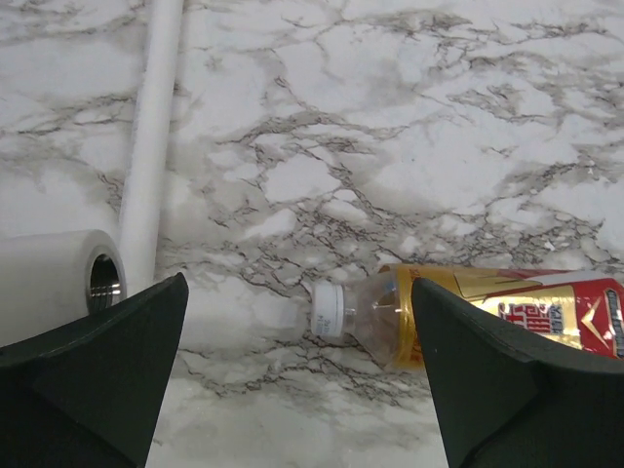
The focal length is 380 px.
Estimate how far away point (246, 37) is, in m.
0.34
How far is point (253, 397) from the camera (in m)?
0.24
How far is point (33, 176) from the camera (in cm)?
28.1
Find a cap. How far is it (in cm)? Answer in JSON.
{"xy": [328, 296], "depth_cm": 22.1}
